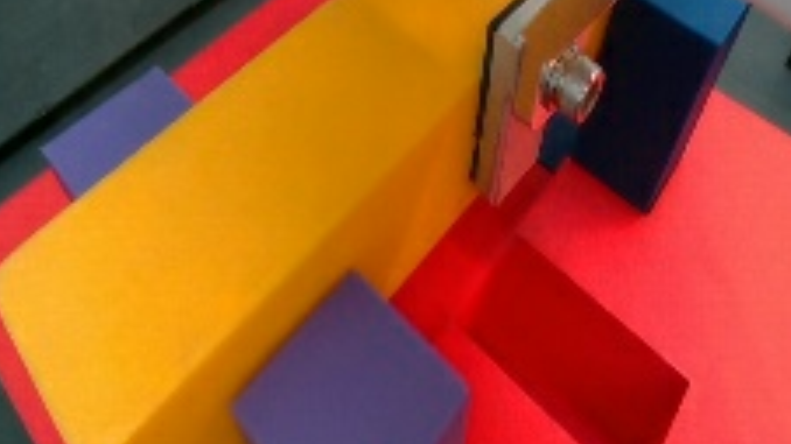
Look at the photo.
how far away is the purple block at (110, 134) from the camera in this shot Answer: About 125 mm from the camera.
